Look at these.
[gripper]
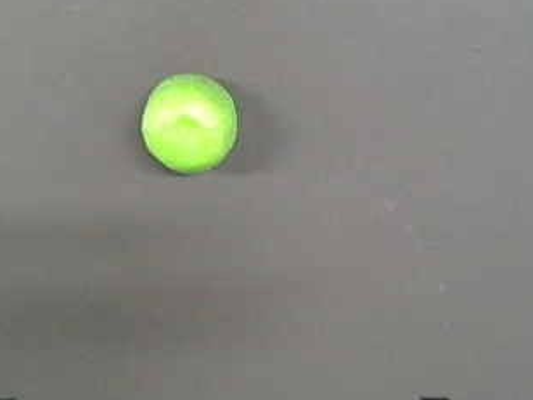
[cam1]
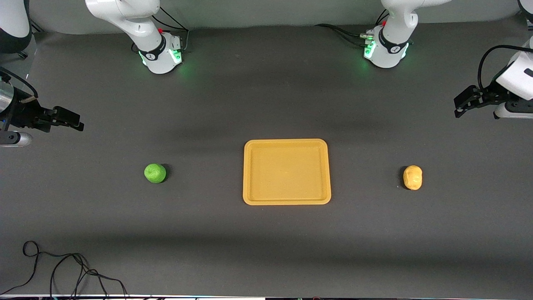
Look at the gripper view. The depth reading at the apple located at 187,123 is 489 mm.
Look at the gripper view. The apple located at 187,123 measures 73 mm across.
